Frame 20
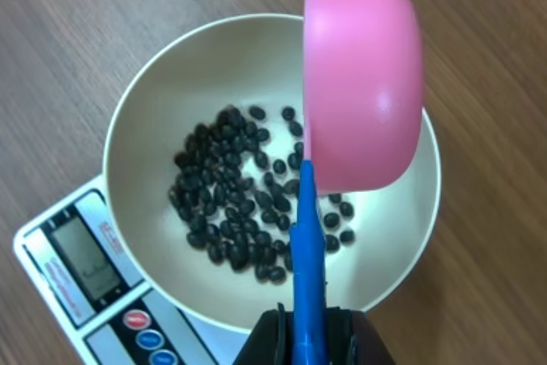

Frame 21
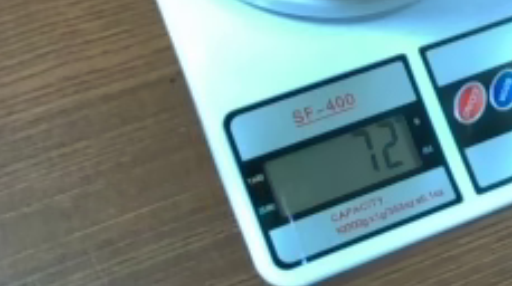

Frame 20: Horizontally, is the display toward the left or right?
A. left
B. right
A

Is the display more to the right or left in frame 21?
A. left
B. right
B

